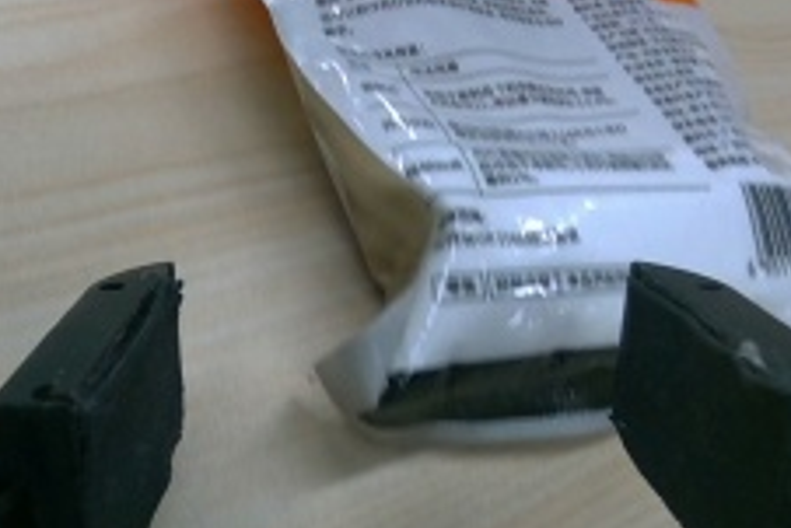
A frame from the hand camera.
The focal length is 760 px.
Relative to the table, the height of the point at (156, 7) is 0.0 cm.
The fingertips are 2.7 cm off the table.
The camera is 12.0 cm above the table.
